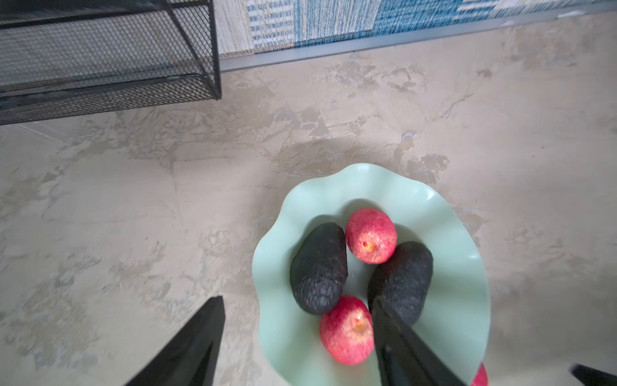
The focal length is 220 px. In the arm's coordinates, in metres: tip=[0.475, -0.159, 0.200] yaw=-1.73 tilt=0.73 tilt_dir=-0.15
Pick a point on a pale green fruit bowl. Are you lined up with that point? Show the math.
Pale green fruit bowl: at (453, 325)
Where the gripper would land if lowered vertically: (295, 276)
Error right in the image: about 0.160 m
Error up in the image: about -0.045 m
Image right, in the arm's axes = (cos(yaw), sin(yaw)) = (cos(-1.73), sin(-1.73)) = (-0.159, -0.987)
Image up, in the arm's axes = (-sin(yaw), cos(yaw)) = (0.987, -0.159)
Move = error right * image right + error up * image up = 0.160 * (-0.159, -0.987) + (-0.045) * (0.987, -0.159) = (-0.070, -0.151) m
Goal = tip + move = (0.475, -0.159) + (-0.070, -0.151) = (0.405, -0.310) m
Length of the move = sqrt((-0.070)^2 + (-0.151)^2) = 0.166 m
Lined up (within 0.02 m)? 0.166 >= 0.02, so no
